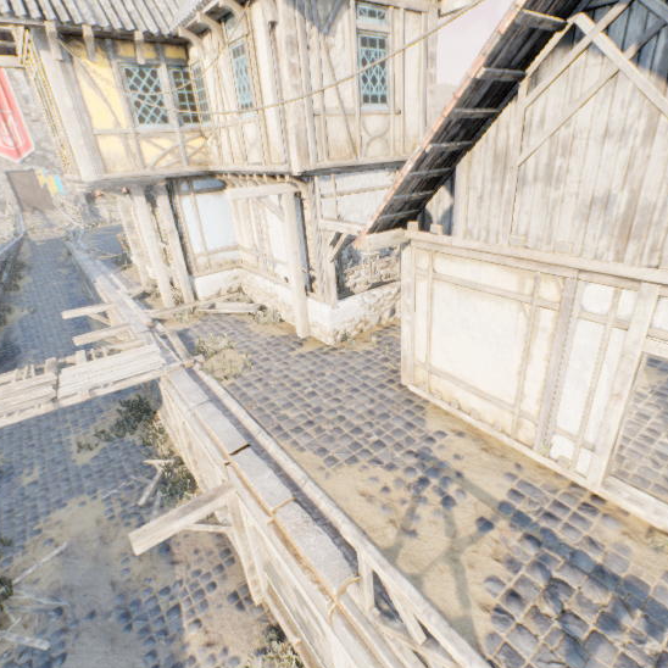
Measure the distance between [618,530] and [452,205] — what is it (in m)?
4.70

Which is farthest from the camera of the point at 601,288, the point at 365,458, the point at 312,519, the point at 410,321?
the point at 410,321

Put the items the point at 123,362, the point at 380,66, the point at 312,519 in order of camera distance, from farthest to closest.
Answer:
1. the point at 123,362
2. the point at 380,66
3. the point at 312,519

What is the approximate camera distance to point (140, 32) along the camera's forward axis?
9109 mm

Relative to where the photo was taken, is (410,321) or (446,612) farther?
(410,321)

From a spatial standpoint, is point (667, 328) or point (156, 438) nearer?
point (667, 328)

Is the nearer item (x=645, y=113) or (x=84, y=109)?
(x=645, y=113)

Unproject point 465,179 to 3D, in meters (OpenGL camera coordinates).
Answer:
(1.76, 2.05, -5.17)

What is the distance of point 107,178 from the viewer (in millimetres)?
9964

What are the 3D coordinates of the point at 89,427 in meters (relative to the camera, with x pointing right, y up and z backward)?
(-7.92, -3.06, -13.12)

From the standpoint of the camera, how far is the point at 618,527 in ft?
15.1

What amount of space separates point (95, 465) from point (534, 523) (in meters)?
11.5

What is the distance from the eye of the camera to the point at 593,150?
12.8 feet

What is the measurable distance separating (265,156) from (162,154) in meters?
3.59

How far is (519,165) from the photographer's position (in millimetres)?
4538

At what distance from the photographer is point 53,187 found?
957 centimetres

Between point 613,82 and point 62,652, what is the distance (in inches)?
452

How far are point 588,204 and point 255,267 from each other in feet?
32.3

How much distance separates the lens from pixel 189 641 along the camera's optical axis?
698 centimetres

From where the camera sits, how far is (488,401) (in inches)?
244

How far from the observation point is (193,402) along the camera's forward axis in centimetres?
770

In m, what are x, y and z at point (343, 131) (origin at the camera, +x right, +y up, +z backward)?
(0.22, 4.22, -8.23)

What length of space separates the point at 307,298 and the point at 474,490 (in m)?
6.23
